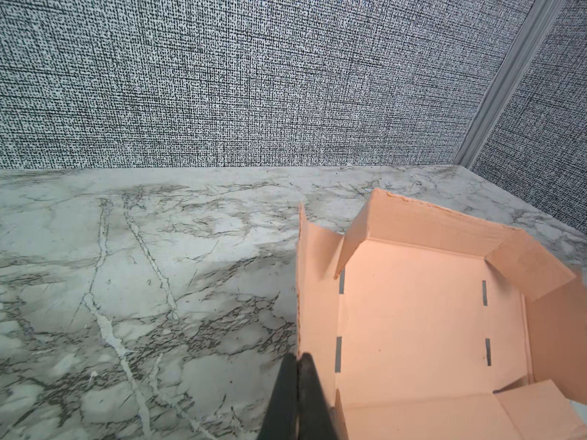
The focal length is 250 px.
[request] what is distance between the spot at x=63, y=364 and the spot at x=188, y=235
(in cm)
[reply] The spot at x=188, y=235 lies at a distance from the spot at x=63, y=364 of about 14.9 centimetres.
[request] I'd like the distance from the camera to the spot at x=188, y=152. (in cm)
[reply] Seen from the camera, the spot at x=188, y=152 lies at a depth of 45.5 centimetres.
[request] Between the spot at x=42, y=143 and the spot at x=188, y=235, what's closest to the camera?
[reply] Looking at the spot at x=42, y=143 and the spot at x=188, y=235, the camera sits closer to the spot at x=188, y=235.
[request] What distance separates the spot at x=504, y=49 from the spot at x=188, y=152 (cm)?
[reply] The spot at x=188, y=152 lies at a distance from the spot at x=504, y=49 of about 72.5 centimetres.
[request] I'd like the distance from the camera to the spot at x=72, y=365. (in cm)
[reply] The spot at x=72, y=365 sits 17.4 centimetres from the camera.
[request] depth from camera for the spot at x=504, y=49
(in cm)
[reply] The spot at x=504, y=49 sits 57.3 centimetres from the camera.
